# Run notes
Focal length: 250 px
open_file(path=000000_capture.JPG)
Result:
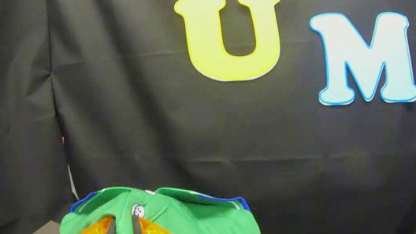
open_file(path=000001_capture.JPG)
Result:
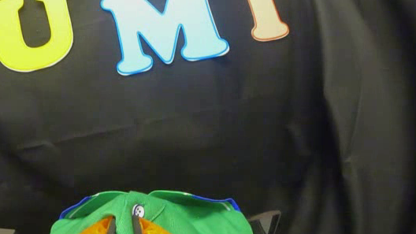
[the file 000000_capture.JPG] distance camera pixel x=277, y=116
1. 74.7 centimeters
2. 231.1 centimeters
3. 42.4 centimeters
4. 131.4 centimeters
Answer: 1
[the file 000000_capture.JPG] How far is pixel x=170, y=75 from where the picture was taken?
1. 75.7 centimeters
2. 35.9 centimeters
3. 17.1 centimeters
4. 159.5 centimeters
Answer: 1
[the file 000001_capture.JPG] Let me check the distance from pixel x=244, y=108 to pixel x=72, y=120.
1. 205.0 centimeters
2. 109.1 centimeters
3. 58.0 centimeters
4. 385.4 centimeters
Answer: 3
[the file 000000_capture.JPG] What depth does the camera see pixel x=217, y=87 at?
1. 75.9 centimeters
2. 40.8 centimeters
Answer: 1
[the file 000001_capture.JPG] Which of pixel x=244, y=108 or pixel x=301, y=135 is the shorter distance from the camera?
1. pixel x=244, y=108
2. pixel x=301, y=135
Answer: 1
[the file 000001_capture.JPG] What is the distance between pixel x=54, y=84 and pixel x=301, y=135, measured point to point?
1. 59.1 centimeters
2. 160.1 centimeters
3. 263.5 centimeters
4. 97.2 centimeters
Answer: 4
